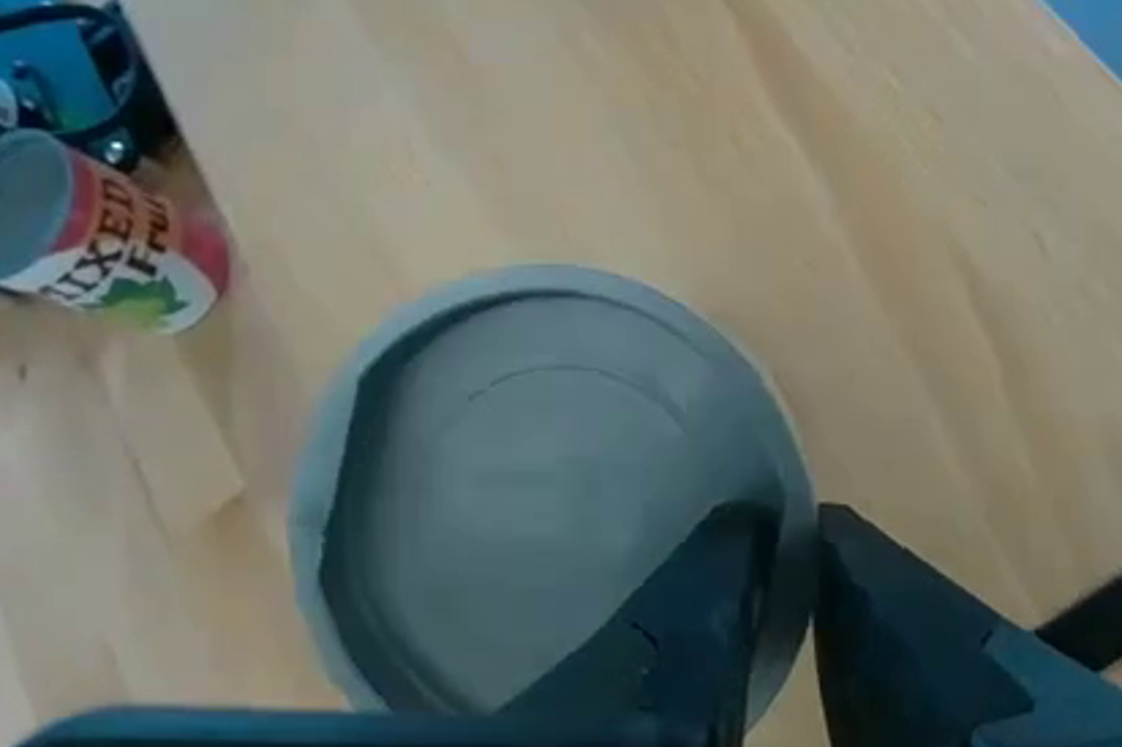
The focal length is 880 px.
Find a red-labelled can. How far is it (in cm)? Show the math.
Position in the image: (74, 233)
Opposite edges: (70, 305), (105, 165)
Size in pixels = sqrt((105 - 70)**2 + (305 - 165)**2) = 144 px
True size ~ 6.1 cm
Depth = focal length * true size / size in pixels = 880 * 6.1 / 144 = 37.3 cm
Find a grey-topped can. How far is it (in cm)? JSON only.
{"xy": [529, 494], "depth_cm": 11.9}
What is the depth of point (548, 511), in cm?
11.9
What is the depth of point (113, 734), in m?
0.035
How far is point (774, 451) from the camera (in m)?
0.109
